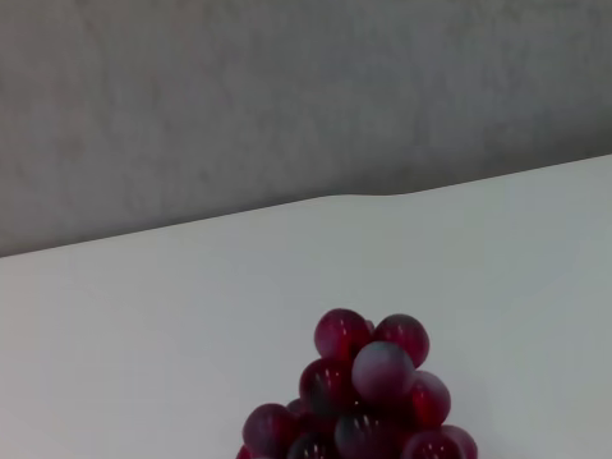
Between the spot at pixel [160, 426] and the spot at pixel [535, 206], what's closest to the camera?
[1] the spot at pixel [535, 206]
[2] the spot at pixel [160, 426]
2

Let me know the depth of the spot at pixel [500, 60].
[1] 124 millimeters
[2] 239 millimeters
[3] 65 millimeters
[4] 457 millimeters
4

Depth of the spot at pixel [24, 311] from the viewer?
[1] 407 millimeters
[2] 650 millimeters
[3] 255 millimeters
1

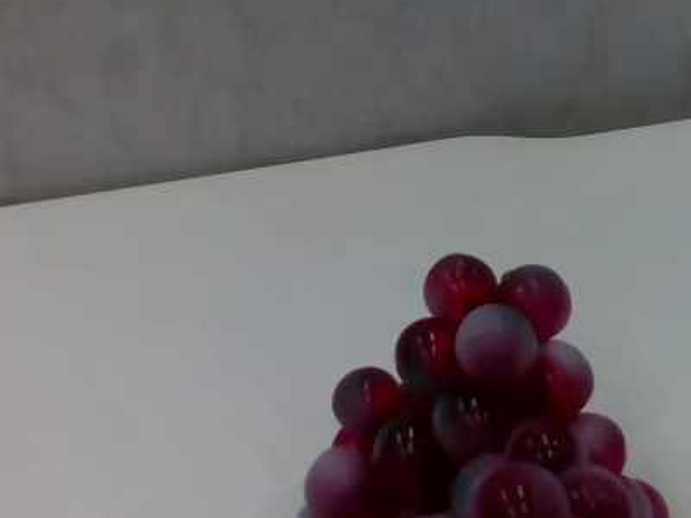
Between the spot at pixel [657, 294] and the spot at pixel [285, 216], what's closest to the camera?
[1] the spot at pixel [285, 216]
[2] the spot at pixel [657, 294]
2

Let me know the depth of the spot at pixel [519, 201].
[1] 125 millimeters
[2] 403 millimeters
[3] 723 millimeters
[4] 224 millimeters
2

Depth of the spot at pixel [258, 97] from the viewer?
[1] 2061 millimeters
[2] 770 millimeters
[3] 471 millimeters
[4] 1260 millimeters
3

